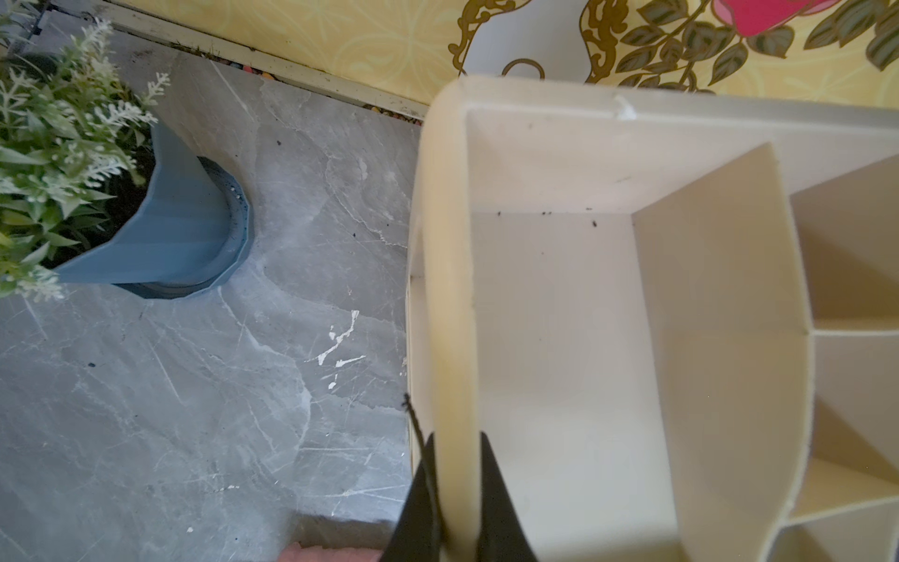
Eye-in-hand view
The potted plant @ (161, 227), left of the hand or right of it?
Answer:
left
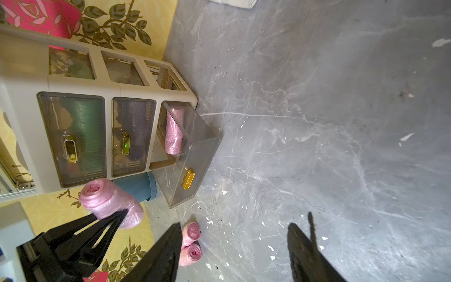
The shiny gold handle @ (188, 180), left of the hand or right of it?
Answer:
left
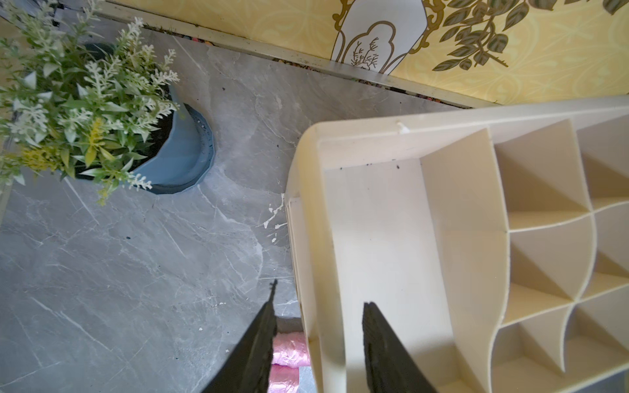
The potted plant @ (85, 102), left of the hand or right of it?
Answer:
left
